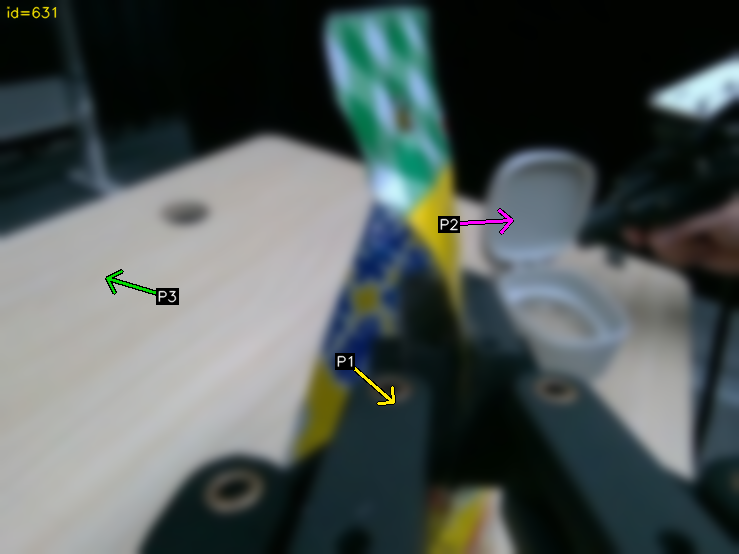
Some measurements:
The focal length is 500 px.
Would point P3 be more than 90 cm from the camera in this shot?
nope
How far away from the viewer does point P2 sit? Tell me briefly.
Roughly 32.9 cm.
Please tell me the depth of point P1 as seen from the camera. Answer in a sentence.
It's about 6.9 cm away.
